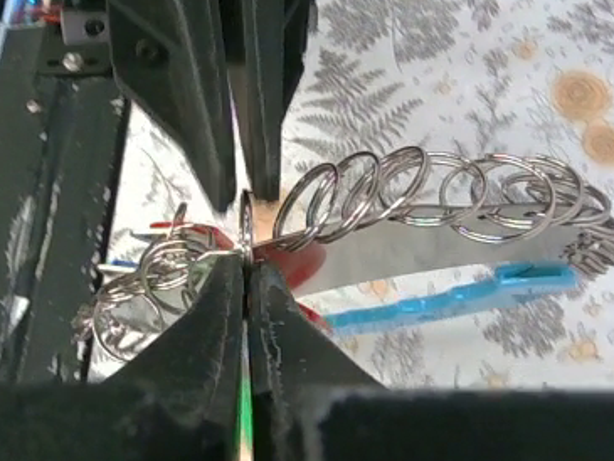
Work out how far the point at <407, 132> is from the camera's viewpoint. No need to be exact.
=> about 48 centimetres
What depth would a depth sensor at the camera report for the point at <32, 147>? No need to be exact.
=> about 51 centimetres
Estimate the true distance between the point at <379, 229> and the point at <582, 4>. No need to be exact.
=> about 44 centimetres
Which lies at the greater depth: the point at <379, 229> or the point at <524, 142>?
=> the point at <524, 142>
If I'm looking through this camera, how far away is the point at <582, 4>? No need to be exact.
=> about 50 centimetres
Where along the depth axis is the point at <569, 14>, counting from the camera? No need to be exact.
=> about 50 centimetres
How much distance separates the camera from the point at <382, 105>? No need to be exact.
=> about 49 centimetres
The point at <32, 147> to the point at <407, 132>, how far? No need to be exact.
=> about 29 centimetres
